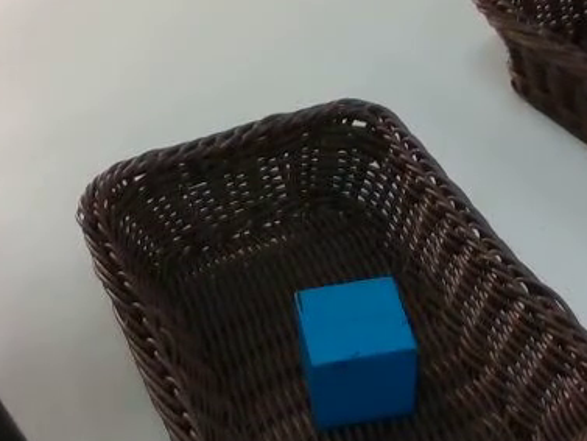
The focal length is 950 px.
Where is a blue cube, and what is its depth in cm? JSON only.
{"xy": [357, 349], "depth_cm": 44.1}
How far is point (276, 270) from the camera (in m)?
0.552
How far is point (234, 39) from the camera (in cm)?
74.0
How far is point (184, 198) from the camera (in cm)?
55.4
